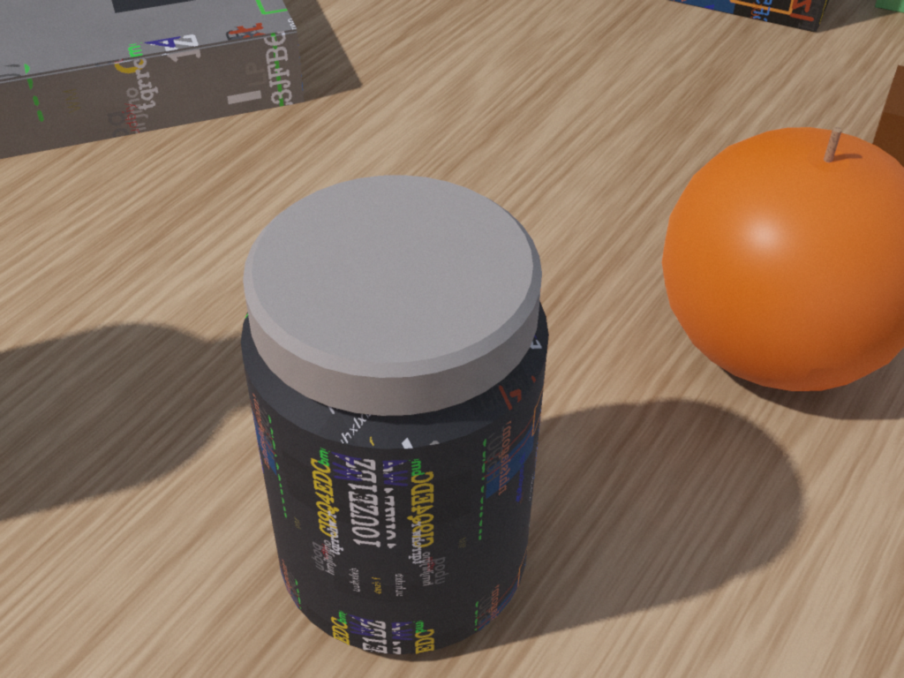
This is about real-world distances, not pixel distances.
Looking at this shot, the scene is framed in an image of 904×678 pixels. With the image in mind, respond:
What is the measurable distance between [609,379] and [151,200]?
18.3 cm

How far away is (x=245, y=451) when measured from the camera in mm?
334

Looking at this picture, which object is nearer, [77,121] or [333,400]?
[333,400]

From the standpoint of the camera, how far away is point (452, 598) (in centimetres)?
26.8

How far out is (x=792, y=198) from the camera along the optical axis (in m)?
0.307

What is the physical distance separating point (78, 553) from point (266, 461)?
88mm

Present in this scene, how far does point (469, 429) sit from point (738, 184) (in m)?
0.134

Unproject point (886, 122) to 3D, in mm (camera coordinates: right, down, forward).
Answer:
(164, -82, 423)

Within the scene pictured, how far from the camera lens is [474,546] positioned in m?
0.257

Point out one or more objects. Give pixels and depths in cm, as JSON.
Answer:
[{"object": "jar", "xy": [396, 405], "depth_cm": 21.8}]

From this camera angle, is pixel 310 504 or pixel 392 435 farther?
pixel 310 504

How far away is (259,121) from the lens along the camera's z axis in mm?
452

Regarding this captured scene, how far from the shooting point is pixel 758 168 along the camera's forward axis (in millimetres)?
316

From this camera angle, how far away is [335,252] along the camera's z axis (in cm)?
23.4

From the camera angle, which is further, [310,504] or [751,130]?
[751,130]

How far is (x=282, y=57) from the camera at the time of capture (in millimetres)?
444

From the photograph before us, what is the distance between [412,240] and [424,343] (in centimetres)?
3.0

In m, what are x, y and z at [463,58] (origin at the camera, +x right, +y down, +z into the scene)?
(0.005, -0.121, 0.486)
